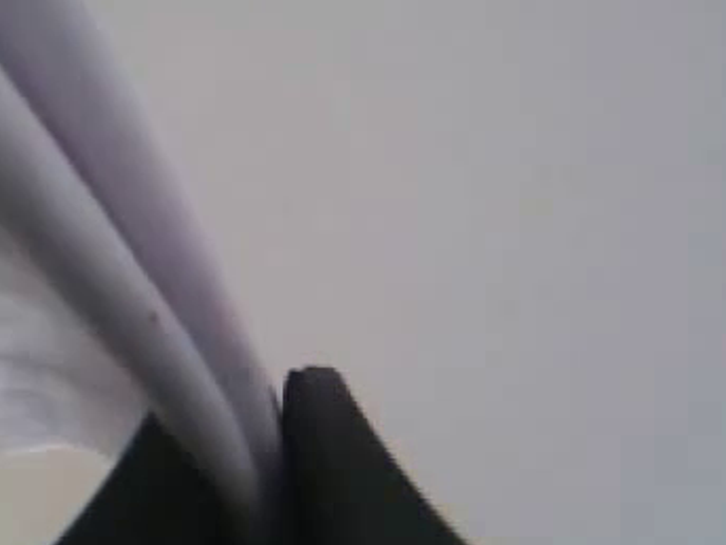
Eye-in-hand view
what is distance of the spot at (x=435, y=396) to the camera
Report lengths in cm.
48 cm

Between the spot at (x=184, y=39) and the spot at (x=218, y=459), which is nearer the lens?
the spot at (x=218, y=459)

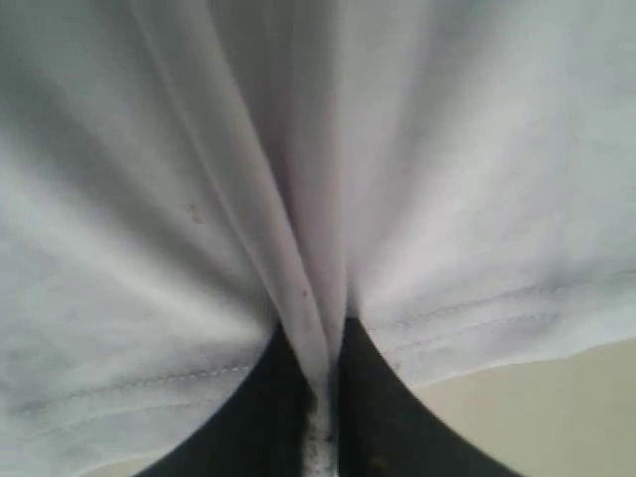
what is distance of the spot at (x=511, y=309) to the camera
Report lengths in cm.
13 cm

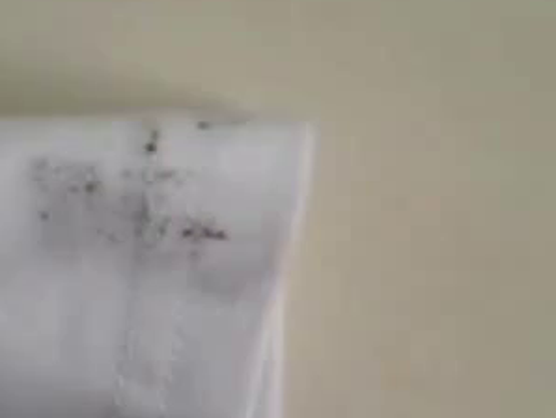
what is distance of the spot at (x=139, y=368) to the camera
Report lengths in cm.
13 cm

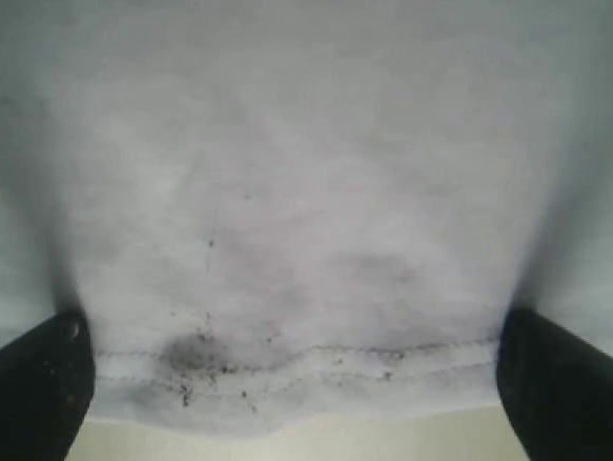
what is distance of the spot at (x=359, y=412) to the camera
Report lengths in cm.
13 cm

